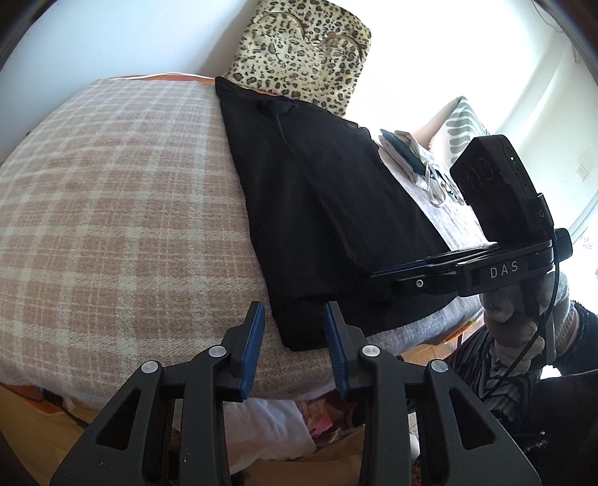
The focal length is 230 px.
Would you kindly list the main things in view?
Bed, blanket, black cloth, cushions, folded fabrics, grippers, gloved hand
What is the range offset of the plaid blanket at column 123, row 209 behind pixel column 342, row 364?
2.7 in
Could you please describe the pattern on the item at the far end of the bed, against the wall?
It has dark leopard-style spots on a pale tan background.
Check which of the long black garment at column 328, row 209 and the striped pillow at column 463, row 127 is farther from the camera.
the striped pillow
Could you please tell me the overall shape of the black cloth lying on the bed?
It is long and roughly rectangular.
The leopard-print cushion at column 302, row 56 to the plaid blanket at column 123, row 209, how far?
23.9 in
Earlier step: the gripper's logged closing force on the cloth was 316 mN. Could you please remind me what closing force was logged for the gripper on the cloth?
316 mN
